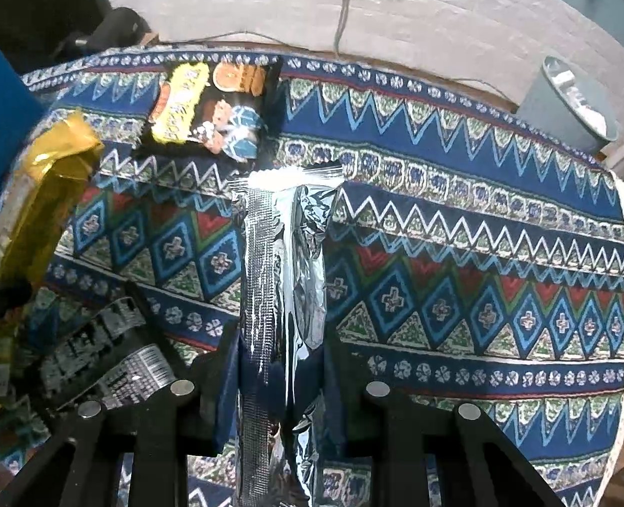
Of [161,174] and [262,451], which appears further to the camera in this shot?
[161,174]

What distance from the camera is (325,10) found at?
595 millimetres

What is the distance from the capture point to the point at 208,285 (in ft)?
0.603

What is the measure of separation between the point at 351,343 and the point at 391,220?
3.28 inches

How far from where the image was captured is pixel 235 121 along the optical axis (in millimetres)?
182

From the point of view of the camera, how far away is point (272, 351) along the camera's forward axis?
98 mm

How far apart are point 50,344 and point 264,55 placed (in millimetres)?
280

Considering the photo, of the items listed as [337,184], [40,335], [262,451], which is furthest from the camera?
[40,335]

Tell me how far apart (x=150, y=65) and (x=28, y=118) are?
0.585 feet

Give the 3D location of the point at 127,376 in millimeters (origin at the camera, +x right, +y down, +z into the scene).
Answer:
(-97, 66, 134)

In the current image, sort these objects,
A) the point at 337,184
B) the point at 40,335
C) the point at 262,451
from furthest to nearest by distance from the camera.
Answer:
the point at 40,335 > the point at 337,184 > the point at 262,451

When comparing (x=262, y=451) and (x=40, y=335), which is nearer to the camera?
(x=262, y=451)

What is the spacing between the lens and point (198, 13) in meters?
0.637

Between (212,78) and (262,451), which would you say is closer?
(262,451)

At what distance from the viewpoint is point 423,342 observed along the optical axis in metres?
0.179

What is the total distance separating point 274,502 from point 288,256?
0.314 feet

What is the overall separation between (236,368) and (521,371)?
0.192 metres

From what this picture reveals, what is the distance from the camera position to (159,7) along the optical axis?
1.985 feet

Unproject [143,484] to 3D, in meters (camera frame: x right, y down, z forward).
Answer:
(-0.032, 0.046, 0.041)

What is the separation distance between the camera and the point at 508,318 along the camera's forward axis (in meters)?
0.181

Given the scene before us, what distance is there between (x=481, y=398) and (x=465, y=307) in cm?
6.3

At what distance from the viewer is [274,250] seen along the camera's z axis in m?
0.108

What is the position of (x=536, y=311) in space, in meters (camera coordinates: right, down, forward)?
(0.166, 0.041, 0.180)
